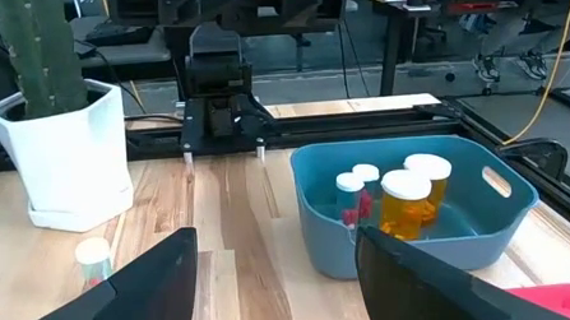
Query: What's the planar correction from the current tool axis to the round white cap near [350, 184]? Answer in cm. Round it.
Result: right by 9 cm / down by 10 cm
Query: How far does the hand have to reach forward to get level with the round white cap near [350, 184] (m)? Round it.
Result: approx. 0.29 m
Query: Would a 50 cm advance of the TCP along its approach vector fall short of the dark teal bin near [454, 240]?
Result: no
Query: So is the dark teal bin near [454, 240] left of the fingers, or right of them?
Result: right
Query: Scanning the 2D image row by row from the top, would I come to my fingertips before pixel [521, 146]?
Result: no
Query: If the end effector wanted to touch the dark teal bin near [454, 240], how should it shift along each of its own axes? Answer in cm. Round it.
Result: right by 17 cm / down by 12 cm / forward by 21 cm
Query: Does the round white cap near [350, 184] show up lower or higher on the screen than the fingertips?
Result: higher
